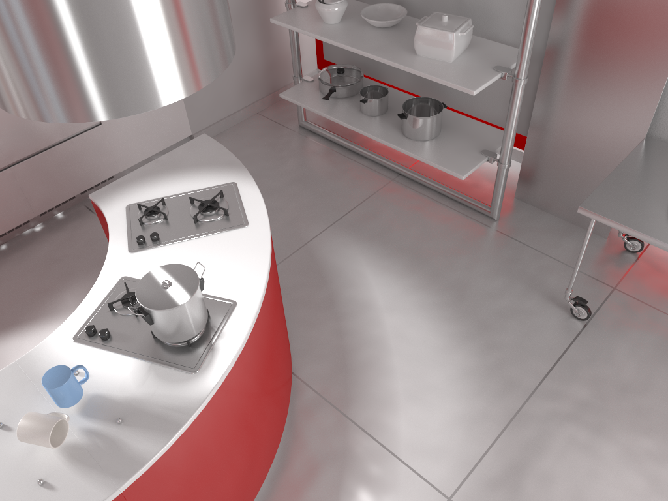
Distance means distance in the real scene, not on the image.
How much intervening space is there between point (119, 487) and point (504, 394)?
175cm

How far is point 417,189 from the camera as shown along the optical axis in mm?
3752

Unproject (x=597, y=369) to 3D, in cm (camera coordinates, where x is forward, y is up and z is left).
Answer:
(270, -56, -123)

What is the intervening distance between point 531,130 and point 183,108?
2.32 m

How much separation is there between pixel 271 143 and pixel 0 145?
173 cm

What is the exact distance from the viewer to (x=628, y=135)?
291 cm

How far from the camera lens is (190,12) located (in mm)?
1302

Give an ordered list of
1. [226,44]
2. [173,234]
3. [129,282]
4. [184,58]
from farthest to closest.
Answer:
[173,234] > [129,282] > [226,44] > [184,58]

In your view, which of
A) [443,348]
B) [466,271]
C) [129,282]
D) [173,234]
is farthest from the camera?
[466,271]

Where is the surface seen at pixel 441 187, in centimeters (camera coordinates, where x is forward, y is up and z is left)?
(367, 40, -68)

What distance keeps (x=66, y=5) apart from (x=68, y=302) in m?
2.36

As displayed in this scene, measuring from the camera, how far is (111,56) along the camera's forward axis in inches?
48.8

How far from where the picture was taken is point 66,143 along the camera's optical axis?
3.52m

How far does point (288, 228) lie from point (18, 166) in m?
1.61

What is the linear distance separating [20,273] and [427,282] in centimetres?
234

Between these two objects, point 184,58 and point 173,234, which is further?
point 173,234

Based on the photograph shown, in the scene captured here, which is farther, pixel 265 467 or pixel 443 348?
pixel 443 348

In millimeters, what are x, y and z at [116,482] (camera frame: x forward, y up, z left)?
(1506, -604, 567)

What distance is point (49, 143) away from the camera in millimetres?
3442

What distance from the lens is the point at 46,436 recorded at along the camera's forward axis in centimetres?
151

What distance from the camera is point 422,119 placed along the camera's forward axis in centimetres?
332

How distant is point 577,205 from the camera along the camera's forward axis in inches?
132
